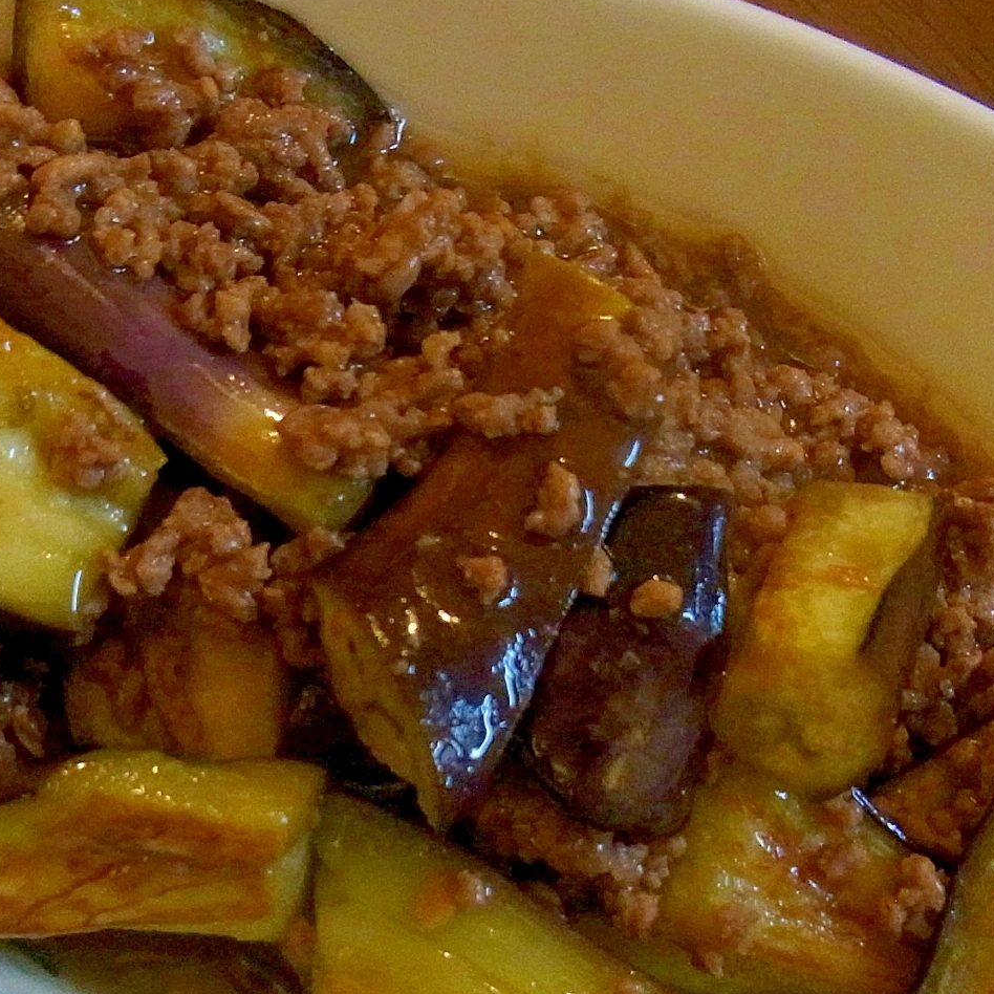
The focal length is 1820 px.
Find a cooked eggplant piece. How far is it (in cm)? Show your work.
Pixel: (479, 560)
Edge pixels: (395, 774), (592, 279)
Size in pixels = sqrt((592 - 395)^2 + (774 - 279)^2) = 533 px
True size: about 5.6 cm
Depth = focal length * true size / size in pixels = 1820 * 5.6 / 533 = 19.1 cm
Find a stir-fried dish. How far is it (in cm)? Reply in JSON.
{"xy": [328, 604], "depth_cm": 19.4}
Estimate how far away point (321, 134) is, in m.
0.229
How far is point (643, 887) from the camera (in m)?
0.205
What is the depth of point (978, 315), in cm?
22.9
